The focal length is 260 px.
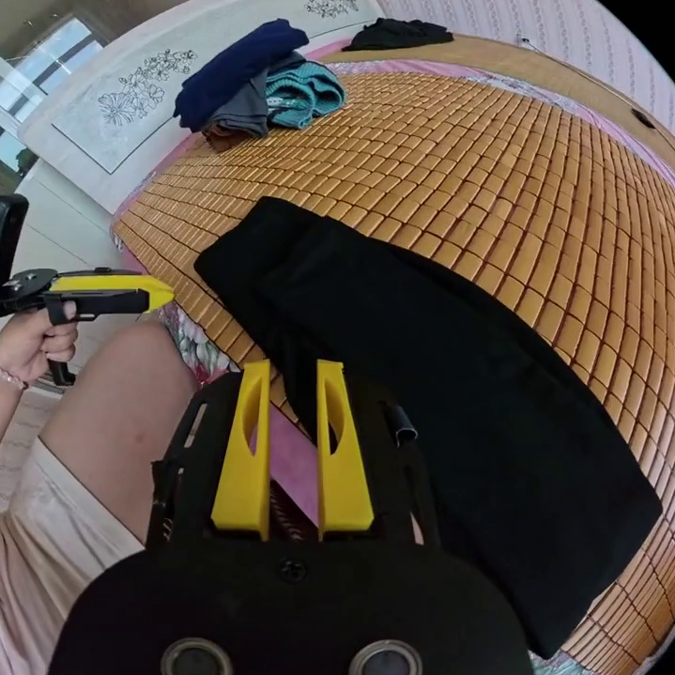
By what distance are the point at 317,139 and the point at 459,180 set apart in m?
0.310

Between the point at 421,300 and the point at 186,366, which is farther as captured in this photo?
the point at 186,366

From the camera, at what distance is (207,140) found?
66.6 centimetres

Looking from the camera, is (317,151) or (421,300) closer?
(421,300)

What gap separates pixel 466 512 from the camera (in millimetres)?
181

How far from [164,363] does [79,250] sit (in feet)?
3.835

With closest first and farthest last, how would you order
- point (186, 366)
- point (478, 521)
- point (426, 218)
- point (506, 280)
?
point (478, 521) < point (506, 280) < point (426, 218) < point (186, 366)

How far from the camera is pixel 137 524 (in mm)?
195

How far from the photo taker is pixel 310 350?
0.264m

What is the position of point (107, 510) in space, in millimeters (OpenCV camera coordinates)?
(-249, 187, 174)

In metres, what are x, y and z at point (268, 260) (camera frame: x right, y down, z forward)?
(-0.087, -0.101, 0.325)

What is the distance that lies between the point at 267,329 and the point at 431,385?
0.596 feet

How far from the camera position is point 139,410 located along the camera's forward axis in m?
0.282

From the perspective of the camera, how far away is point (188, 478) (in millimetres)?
58

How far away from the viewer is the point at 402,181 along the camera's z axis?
35.4 cm

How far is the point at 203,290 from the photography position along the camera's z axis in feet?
1.198

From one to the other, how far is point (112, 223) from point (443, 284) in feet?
3.694

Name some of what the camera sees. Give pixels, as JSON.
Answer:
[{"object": "bamboo mat", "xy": [518, 186]}, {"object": "headboard", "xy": [153, 91]}]
